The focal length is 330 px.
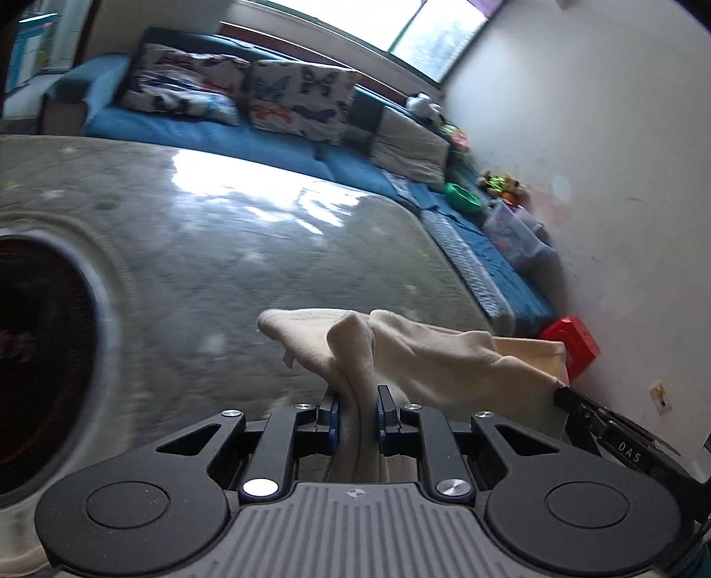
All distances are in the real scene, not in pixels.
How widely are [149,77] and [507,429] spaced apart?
180.1cm

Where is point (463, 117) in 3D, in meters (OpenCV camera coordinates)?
(0.919, -1.703, 2.400)

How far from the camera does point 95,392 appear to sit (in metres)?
0.165

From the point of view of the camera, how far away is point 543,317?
159.5 centimetres

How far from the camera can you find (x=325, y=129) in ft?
5.512

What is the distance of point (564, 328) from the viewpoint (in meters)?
1.443

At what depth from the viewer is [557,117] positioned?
1.699m

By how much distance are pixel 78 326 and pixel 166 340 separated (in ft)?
0.251

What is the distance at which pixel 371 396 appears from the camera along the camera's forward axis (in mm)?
132

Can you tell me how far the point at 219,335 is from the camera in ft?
0.812

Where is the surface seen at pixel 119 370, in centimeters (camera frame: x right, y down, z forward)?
(-16.6, 3.9, 18.4)

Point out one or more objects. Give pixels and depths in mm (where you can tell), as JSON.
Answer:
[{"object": "cream cloth garment", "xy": [427, 356]}, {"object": "round black induction plate", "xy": [40, 356]}, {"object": "grey quilted table", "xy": [267, 249], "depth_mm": 347}]

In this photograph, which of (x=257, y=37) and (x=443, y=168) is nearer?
(x=257, y=37)

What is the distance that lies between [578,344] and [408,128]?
65.62 inches

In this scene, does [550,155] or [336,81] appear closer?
[336,81]

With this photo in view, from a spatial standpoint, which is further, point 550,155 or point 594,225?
point 550,155

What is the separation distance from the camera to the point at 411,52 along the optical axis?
222.5 cm

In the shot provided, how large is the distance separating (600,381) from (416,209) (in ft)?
4.867
